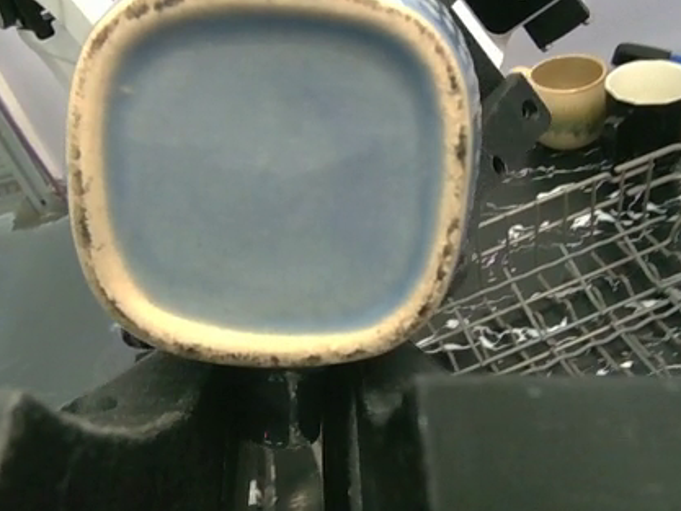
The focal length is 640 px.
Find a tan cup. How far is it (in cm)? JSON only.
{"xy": [567, 84], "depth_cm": 75.3}
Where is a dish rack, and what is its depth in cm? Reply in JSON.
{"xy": [614, 275], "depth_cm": 59.9}
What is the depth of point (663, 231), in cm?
63.0
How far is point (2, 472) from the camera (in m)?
0.031
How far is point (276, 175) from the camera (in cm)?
8.1
